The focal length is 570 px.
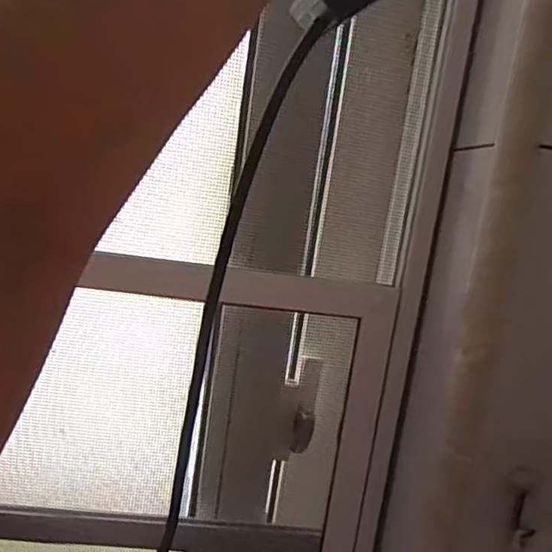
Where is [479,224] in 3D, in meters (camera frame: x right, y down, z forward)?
(0.122, -0.030, 0.350)

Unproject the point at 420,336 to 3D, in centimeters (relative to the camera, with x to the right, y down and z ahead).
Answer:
(10.4, 4.4, 41.3)

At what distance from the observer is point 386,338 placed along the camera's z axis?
1.355 feet

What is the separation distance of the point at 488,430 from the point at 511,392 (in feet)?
0.09

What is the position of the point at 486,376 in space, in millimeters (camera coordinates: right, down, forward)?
(128, 62, 353)

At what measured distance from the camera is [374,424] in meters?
0.42

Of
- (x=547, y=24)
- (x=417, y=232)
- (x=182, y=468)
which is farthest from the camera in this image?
(x=417, y=232)

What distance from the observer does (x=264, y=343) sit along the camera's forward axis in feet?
1.44

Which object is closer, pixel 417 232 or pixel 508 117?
pixel 508 117

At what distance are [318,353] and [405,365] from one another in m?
0.08

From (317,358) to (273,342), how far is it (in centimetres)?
5.1

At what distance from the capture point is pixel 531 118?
1.077ft

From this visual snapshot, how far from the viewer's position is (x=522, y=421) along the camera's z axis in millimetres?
357

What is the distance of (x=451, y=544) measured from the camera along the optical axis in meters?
0.36

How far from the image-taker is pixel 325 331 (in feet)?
1.57

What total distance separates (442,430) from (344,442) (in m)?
0.09

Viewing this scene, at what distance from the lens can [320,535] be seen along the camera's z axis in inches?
17.21

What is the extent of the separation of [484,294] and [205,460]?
0.818ft

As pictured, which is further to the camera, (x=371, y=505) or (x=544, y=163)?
(x=371, y=505)

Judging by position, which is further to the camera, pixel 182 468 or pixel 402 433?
pixel 402 433

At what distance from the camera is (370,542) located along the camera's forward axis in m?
0.44

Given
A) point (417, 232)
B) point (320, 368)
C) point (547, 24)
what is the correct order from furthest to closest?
point (320, 368)
point (417, 232)
point (547, 24)

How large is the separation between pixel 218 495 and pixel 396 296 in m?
0.22
